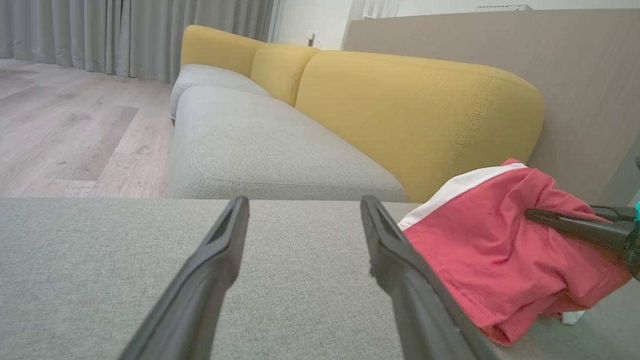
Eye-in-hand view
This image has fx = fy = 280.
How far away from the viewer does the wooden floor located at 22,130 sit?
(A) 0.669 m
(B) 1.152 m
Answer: (B)
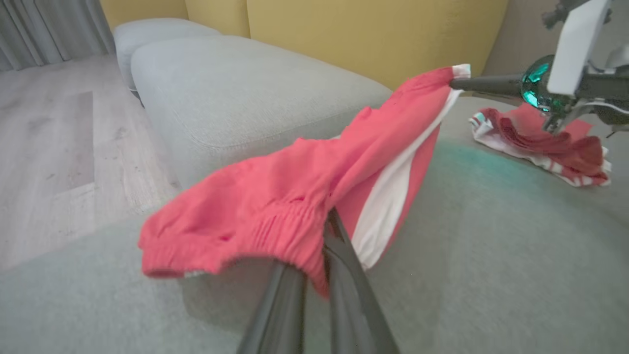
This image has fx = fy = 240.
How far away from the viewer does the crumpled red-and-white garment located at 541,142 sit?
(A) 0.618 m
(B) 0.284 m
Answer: (B)
